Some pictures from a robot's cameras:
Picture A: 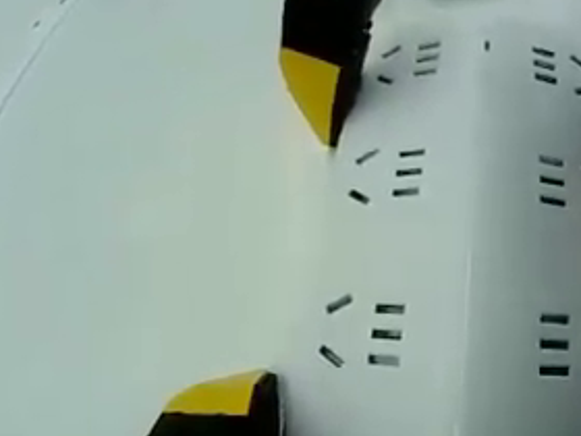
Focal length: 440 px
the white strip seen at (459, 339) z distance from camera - 8.9 cm.
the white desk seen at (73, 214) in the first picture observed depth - 20.0 cm.
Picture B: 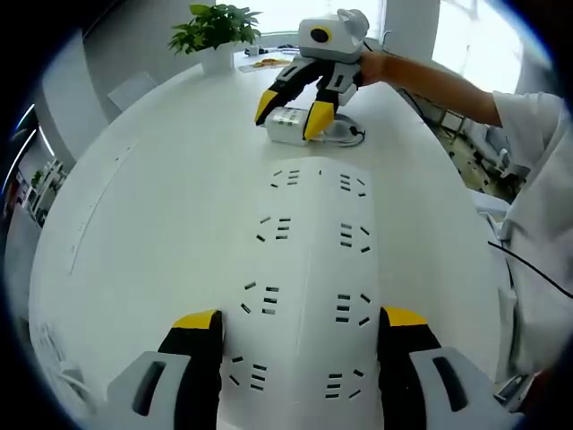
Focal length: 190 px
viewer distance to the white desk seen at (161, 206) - 17.2 cm.
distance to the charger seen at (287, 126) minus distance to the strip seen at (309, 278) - 8.7 cm.
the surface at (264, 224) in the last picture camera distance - 12.7 cm.
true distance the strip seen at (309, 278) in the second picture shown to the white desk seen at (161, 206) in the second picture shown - 17.8 cm.
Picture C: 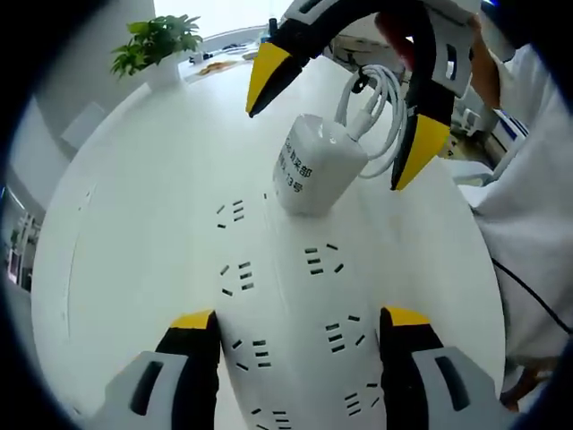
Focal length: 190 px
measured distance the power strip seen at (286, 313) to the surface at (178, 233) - 12.2 cm.
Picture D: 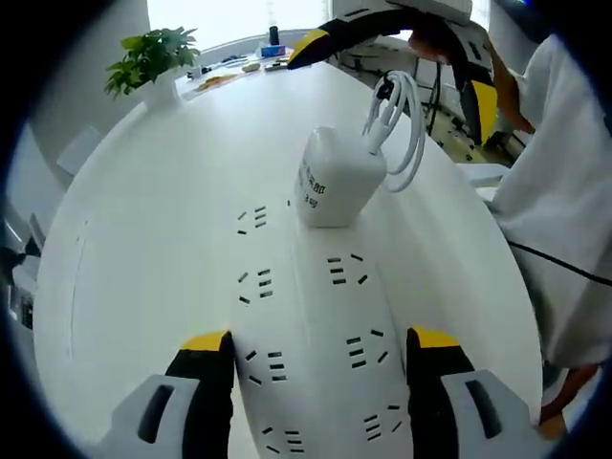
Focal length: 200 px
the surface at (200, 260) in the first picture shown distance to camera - 16.4 cm.
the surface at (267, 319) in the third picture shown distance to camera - 9.4 cm.
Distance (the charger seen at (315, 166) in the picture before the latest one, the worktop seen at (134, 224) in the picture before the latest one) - 20.2 cm.
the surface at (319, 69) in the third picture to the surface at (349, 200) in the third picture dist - 43.0 cm.
